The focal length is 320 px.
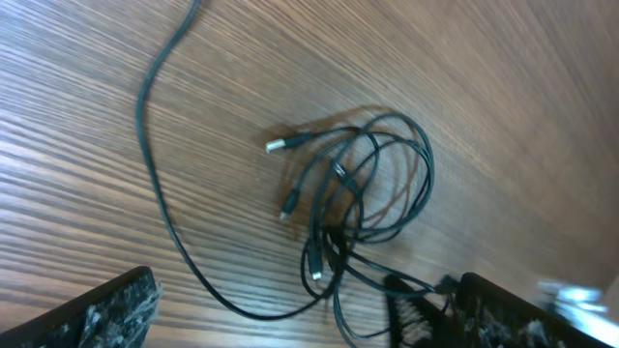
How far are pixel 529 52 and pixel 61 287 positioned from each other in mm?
454

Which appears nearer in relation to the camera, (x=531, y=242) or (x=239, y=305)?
(x=239, y=305)

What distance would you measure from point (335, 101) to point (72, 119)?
171mm

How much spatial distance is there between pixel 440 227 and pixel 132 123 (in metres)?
0.317

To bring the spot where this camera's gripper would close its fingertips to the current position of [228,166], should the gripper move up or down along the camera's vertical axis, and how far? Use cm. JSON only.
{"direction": "up", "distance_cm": 3.9}

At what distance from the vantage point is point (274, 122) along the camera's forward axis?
0.228 metres

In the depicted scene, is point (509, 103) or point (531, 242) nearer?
point (509, 103)

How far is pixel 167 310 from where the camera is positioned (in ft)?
0.794

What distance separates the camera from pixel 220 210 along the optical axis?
0.764 feet

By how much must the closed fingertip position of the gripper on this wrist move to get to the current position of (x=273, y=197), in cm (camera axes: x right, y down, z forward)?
(-2.8, -1.6, 15.4)

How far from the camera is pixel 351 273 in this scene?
12.26 inches

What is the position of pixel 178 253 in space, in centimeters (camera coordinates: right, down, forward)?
(-9.7, 5.8, 23.0)

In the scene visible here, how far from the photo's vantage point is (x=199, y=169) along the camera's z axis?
0.217m

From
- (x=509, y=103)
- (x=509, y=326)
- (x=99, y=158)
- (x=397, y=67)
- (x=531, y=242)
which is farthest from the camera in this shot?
(x=531, y=242)

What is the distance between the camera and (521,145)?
0.367m

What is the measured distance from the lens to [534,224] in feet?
1.459

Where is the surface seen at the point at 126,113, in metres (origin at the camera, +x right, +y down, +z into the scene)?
(-0.110, -0.037, 0.187)

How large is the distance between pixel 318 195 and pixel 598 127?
43.1 cm

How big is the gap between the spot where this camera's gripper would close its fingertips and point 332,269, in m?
0.214

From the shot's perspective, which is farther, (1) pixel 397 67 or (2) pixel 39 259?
(1) pixel 397 67

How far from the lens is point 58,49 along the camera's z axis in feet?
0.537

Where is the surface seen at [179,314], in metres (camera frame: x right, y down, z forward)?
(-0.104, 0.111, 0.248)

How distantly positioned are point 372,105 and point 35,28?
0.713ft

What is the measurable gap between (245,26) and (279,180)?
111 mm

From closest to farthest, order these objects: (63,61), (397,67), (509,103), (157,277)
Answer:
(63,61), (157,277), (397,67), (509,103)

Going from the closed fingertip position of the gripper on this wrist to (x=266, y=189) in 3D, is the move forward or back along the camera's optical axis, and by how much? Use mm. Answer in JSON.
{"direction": "forward", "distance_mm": 149}

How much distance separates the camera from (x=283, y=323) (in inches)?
11.79
